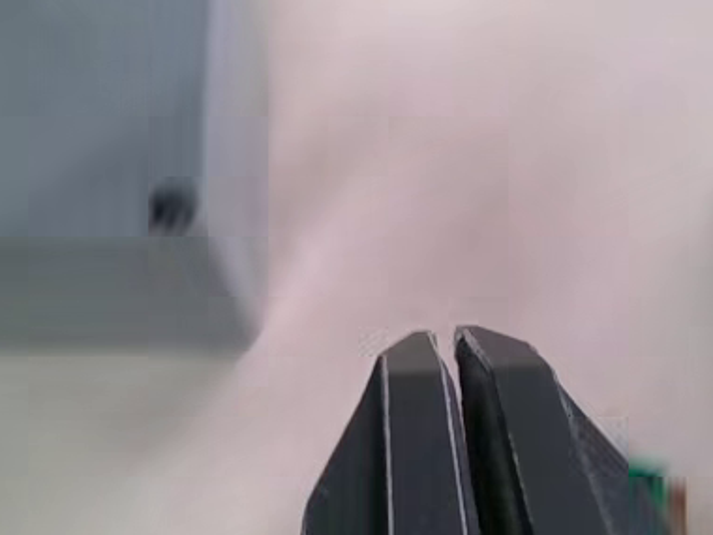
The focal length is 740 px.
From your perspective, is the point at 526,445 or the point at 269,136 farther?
the point at 269,136

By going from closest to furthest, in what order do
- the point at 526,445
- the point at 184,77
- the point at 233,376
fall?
1. the point at 526,445
2. the point at 184,77
3. the point at 233,376

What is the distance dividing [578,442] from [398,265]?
91 mm

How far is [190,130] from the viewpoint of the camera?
0.109 meters

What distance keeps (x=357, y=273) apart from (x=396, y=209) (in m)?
0.017

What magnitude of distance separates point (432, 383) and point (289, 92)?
0.112m

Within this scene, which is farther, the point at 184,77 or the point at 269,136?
the point at 269,136

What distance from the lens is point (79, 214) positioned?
10.5 centimetres

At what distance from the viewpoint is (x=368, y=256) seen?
0.522 ft

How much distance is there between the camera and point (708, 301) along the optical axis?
0.153 meters

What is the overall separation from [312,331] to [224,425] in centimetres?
2.6

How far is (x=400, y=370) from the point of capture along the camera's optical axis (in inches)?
3.22

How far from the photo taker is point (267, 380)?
150mm

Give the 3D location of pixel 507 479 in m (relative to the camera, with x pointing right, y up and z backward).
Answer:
(0.014, -0.019, -0.066)

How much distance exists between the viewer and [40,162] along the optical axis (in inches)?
4.22

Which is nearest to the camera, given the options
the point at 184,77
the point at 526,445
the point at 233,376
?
the point at 526,445

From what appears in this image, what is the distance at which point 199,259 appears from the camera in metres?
0.114

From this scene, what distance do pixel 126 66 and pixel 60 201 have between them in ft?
0.076

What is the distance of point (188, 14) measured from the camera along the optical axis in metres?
0.116

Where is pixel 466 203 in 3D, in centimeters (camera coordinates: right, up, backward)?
(2.4, 1.4, -16.3)

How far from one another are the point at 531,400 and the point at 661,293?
3.71 inches

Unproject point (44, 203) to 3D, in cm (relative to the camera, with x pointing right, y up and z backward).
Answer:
(-4.4, 0.9, -10.5)
